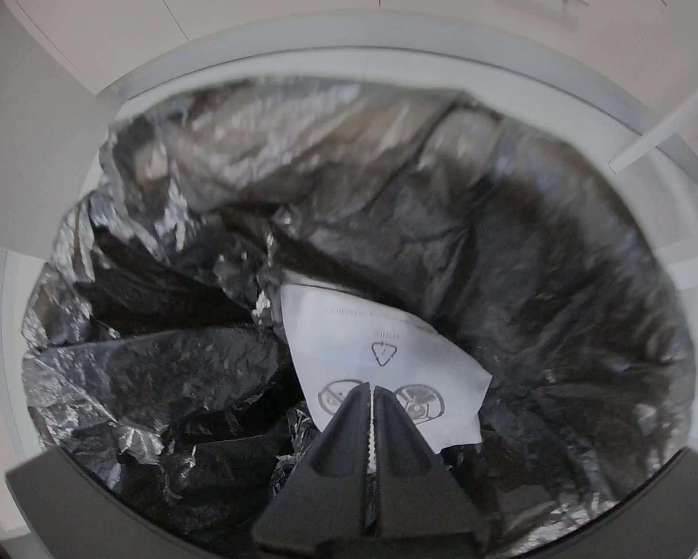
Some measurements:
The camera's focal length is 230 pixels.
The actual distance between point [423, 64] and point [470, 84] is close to 4.0 inches.
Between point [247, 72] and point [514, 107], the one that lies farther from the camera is point [247, 72].
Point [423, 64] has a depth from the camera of 12.6 inches.
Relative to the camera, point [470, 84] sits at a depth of 11.9 inches.
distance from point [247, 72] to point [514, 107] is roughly 21.4 inches
